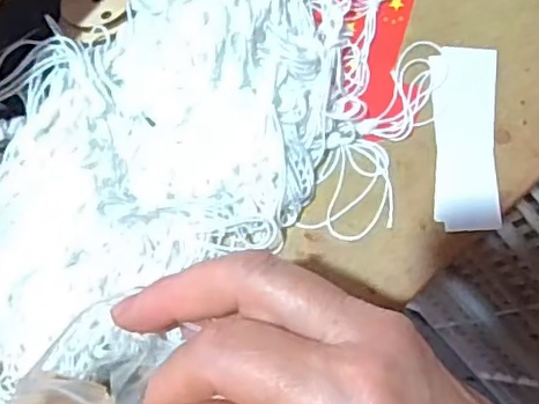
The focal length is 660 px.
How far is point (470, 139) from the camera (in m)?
0.316
